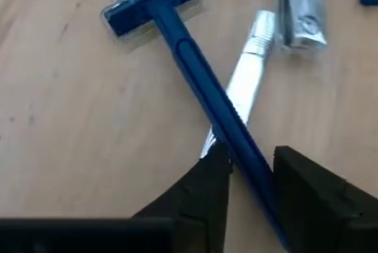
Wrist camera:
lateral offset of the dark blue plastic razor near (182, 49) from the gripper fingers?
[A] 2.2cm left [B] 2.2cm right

[A] 2.2cm left

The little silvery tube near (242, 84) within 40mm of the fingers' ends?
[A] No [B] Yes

[B] Yes

